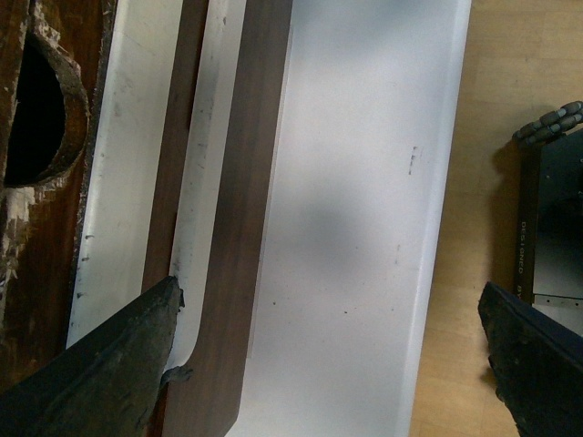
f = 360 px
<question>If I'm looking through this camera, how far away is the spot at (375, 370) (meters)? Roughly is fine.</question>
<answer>Estimated at 0.26 m.</answer>
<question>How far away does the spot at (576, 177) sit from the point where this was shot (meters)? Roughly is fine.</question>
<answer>It's roughly 0.78 m from the lens.</answer>
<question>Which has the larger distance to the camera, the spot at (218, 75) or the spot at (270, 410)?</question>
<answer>The spot at (270, 410) sits farther back.</answer>
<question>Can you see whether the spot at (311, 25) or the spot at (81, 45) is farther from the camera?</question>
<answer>The spot at (311, 25), it's more distant.</answer>
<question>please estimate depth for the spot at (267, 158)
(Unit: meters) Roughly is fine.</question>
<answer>0.27 m, roughly.</answer>
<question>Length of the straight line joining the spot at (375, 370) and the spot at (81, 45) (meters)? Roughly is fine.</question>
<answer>Roughly 0.26 m in a straight line.</answer>
